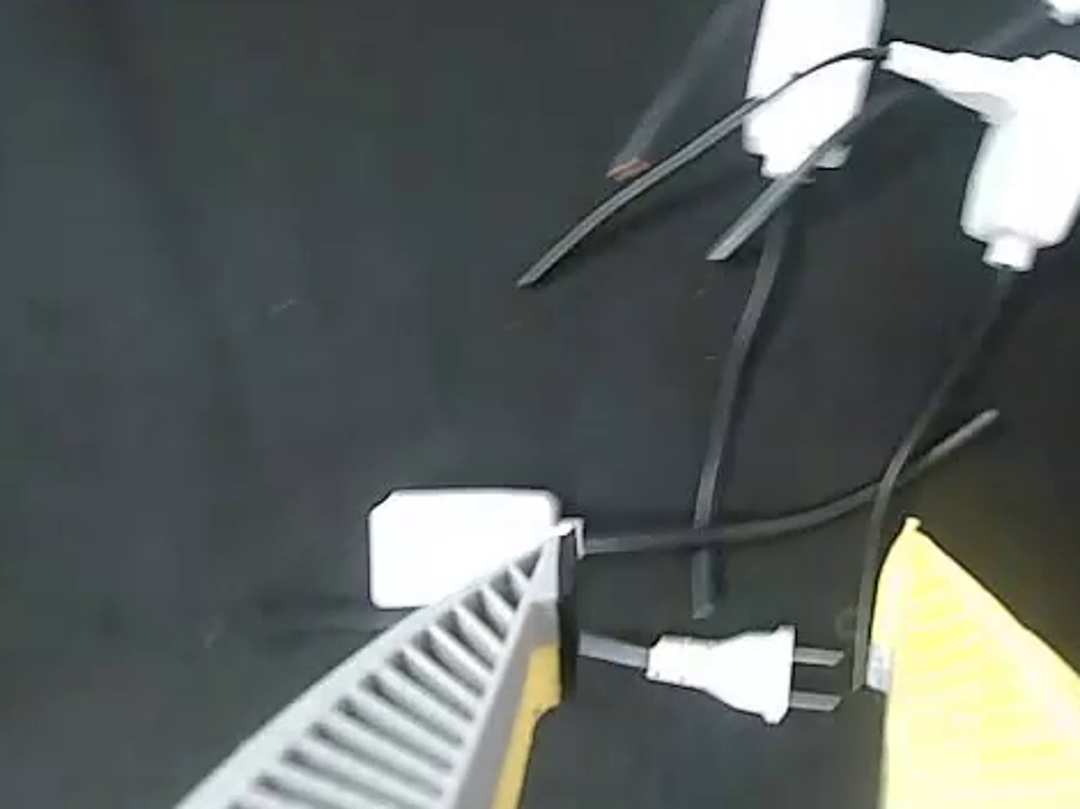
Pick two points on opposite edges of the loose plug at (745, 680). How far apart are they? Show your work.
True span ≈ 2.1 cm
Opposite edges: (741, 634), (748, 710)
Apparent span = sqrt((748 - 741)^2 + (710 - 634)^2) = 76 px
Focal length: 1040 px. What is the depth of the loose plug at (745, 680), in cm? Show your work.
Depth = focal length * true span / apparent span = 1040 * 2.1 / 76 = 28.7 cm
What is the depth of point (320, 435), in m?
0.326
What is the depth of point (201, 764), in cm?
31.9
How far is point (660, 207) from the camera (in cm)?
32.4
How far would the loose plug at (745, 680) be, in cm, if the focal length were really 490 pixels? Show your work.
Depth = focal length * true span / apparent span = 490 * 2.1 / 76 = 13.5 cm
